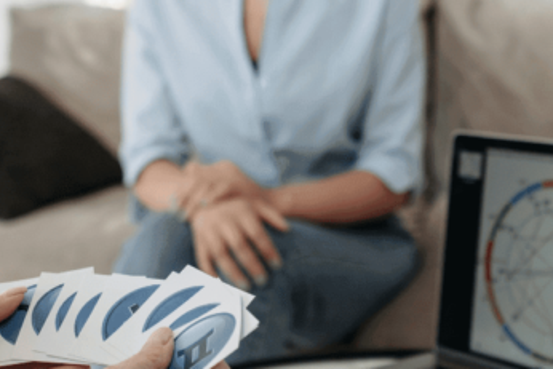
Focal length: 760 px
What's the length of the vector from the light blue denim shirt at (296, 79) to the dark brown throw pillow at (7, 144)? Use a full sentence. The distance of the light blue denim shirt at (296, 79) from the dark brown throw pillow at (7, 144) is about 1.9 feet.
